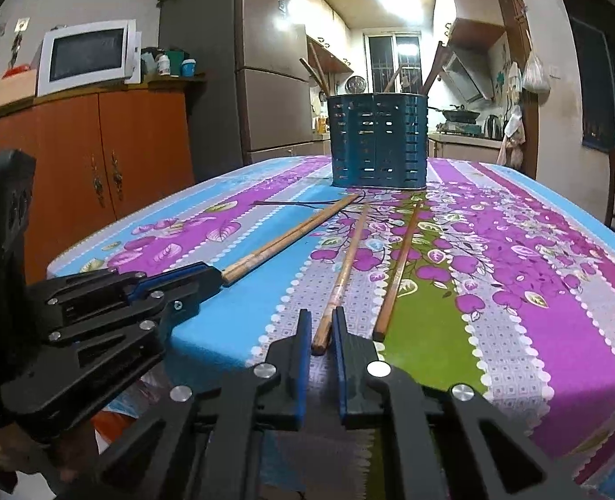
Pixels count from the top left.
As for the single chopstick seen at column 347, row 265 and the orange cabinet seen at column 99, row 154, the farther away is the orange cabinet.
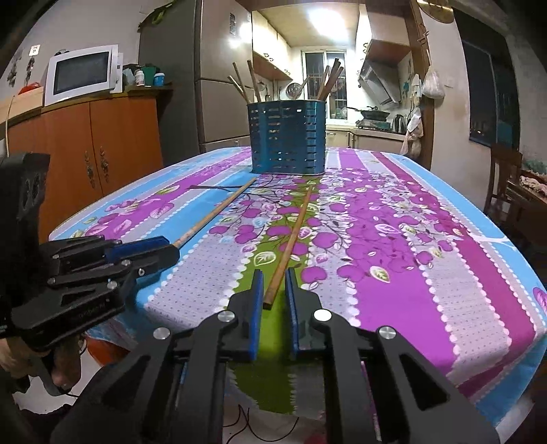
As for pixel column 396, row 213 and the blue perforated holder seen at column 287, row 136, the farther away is the blue perforated holder seen at column 287, row 136.
